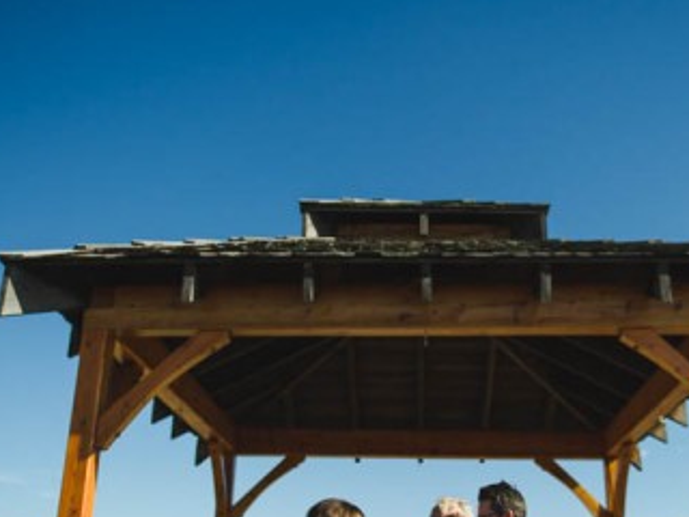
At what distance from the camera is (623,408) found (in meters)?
8.32

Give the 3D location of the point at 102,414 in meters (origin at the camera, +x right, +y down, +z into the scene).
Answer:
(-1.66, 1.09, 5.52)

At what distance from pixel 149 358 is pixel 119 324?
1.01m

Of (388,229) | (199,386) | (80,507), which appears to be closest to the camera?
(80,507)

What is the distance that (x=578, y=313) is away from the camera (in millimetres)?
5419

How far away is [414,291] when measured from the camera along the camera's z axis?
221 inches

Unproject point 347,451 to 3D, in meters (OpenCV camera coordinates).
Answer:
(0.04, 2.37, 9.41)

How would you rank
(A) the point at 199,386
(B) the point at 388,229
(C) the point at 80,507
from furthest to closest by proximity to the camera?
(B) the point at 388,229
(A) the point at 199,386
(C) the point at 80,507

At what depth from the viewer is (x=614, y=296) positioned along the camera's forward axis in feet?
17.9

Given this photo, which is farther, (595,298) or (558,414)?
(558,414)

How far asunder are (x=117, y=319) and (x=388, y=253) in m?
2.05

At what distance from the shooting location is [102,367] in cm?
567

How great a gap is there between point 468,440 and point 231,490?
2918mm

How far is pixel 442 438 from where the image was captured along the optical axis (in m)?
9.30

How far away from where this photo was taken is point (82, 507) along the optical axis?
5198 mm

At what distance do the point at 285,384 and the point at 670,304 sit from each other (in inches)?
184

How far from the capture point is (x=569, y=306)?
544cm

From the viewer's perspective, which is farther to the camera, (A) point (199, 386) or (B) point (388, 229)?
(B) point (388, 229)

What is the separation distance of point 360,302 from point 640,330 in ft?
6.69

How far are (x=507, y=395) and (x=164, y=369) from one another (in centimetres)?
453

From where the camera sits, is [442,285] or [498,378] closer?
[442,285]

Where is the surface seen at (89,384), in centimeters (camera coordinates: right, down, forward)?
(-177, 89, 559)

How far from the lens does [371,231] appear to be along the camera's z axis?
13448 millimetres
